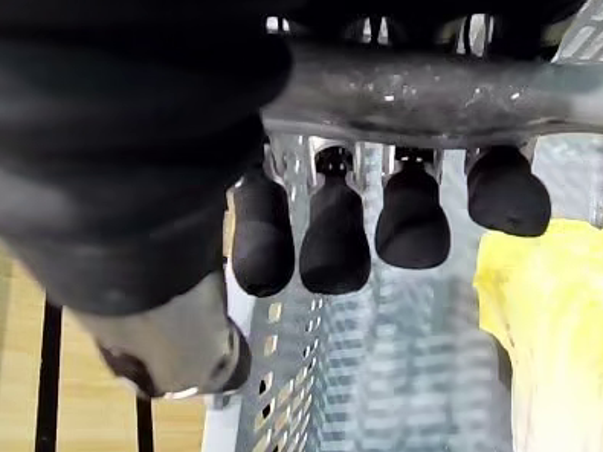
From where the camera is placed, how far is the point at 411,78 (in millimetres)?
90

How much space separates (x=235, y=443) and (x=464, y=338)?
21.1 centimetres

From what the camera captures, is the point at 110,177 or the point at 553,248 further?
the point at 553,248

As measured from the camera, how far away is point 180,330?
0.255 feet

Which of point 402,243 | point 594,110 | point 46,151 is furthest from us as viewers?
point 402,243

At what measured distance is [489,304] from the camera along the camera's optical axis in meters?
0.29

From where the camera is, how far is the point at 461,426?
0.33 m

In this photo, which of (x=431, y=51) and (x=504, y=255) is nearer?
(x=431, y=51)

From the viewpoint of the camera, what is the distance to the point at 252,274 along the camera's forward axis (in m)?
0.13

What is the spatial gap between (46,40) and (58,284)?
0.115 ft

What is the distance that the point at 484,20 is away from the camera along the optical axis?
0.09 meters

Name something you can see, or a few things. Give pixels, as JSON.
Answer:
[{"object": "cabbage", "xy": [571, 335]}]

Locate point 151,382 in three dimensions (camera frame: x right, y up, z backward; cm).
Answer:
(-2.7, -2.8, -8.5)

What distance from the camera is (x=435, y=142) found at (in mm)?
98

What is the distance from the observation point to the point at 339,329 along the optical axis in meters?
0.35

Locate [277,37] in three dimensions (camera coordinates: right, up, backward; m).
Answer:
(-0.003, 0.024, -0.060)

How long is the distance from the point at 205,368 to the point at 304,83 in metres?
0.06
